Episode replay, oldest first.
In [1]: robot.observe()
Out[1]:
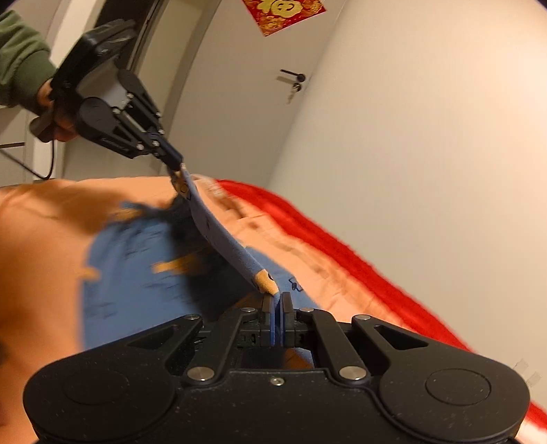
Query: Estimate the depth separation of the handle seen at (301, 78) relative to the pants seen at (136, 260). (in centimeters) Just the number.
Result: 108.5
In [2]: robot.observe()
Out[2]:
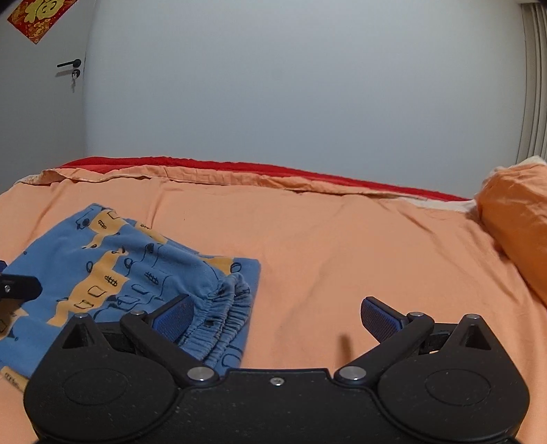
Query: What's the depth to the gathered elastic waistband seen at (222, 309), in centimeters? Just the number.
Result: 15.8
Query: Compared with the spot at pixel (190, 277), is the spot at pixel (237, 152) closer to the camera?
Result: no
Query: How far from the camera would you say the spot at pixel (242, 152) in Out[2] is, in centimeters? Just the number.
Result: 133.4
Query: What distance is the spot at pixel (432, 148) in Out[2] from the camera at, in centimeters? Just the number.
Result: 134.0
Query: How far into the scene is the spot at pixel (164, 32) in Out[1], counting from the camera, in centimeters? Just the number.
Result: 140.5
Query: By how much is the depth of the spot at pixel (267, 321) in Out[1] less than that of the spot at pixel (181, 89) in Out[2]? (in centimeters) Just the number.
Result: 106.2
